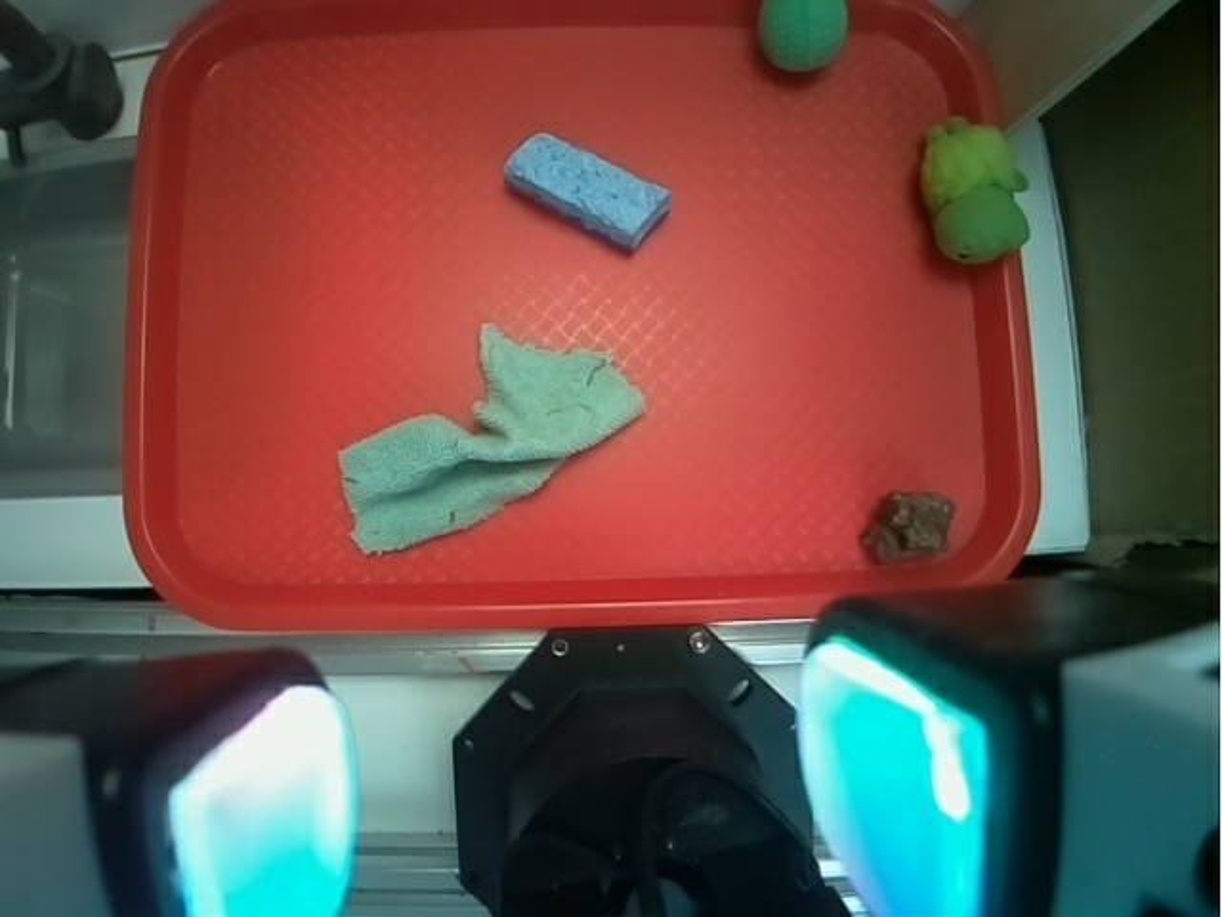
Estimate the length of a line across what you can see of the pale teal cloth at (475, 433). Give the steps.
Real size: about 12.9 cm
Edges: (353, 524), (589, 351)
Apparent size = sqrt((589 - 353)^2 + (524 - 351)^2) = 293 px
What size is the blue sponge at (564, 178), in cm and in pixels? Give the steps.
Real size: about 7.2 cm
Edges: (513, 153), (656, 224)
Apparent size = sqrt((656 - 513)^2 + (224 - 153)^2) = 160 px
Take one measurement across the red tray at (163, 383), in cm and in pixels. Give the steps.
Real size: about 40.5 cm
Edges: (128, 316), (1024, 316)
Apparent size = 1024 - 128 = 896 px
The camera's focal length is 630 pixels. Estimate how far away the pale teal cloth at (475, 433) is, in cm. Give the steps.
Distance from the camera = focal length * real size / apparent size = 630 * 12.9 / 293 = 27.7 cm
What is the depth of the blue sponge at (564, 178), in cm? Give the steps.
Distance from the camera = focal length * real size / apparent size = 630 * 7.2 / 160 = 28.4 cm
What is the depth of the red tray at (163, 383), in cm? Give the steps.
Distance from the camera = focal length * real size / apparent size = 630 * 40.5 / 896 = 28.5 cm
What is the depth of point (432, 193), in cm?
29.1
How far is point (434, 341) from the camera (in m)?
0.287
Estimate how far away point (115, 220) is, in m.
0.291
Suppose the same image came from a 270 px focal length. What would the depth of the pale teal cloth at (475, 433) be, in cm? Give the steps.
Distance from the camera = focal length * real size / apparent size = 270 * 12.9 / 293 = 11.9 cm
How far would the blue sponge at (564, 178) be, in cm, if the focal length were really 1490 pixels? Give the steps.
Distance from the camera = focal length * real size / apparent size = 1490 * 7.2 / 160 = 67.0 cm
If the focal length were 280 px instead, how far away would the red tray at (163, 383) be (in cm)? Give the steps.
Distance from the camera = focal length * real size / apparent size = 280 * 40.5 / 896 = 12.7 cm
